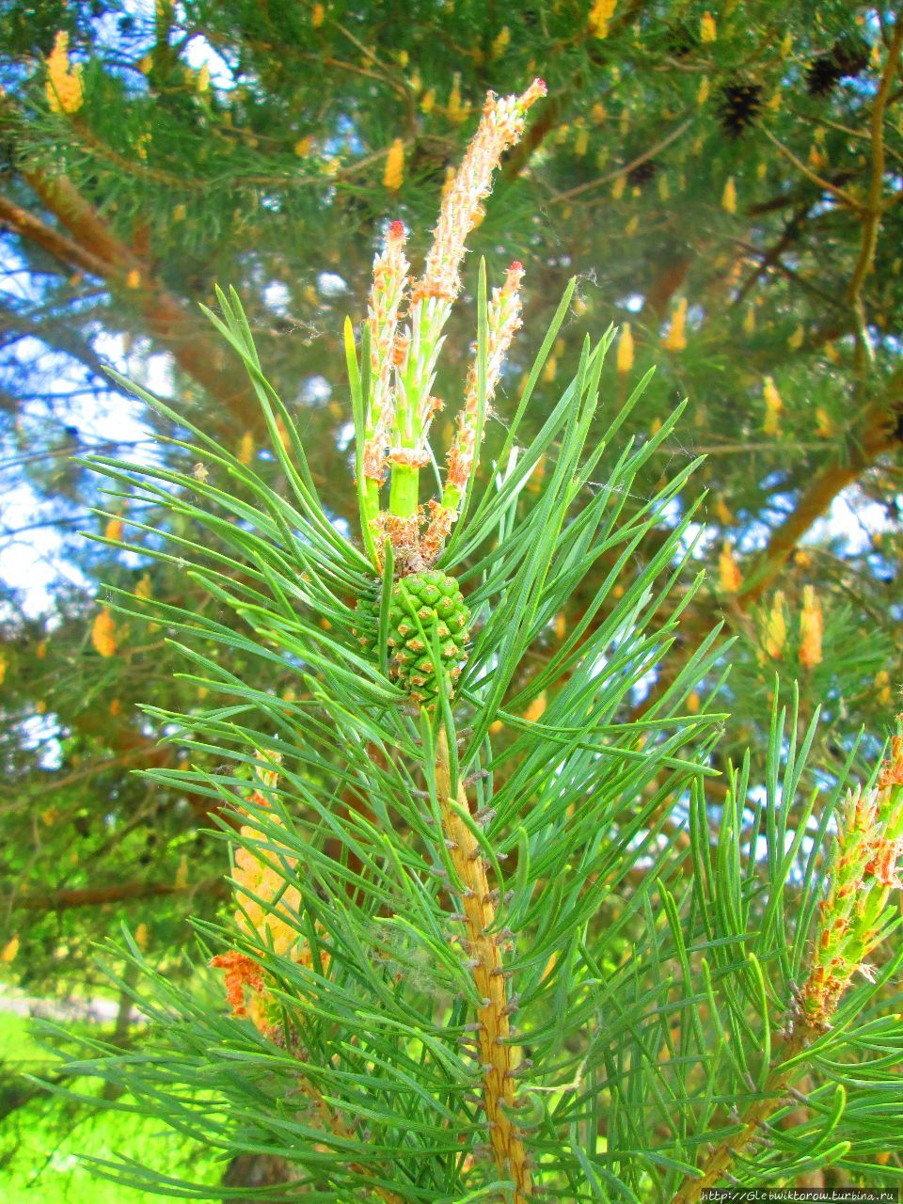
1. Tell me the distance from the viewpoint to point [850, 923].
About 242mm.
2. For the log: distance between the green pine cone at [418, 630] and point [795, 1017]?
Somewhere around 102mm.
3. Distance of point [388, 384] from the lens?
Point [388, 384] sits about 247mm away.
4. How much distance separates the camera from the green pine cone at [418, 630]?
Roughly 237mm from the viewpoint.
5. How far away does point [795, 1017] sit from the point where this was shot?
Depth: 247mm.
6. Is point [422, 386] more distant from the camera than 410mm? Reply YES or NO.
NO.
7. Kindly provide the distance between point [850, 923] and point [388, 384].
~131mm
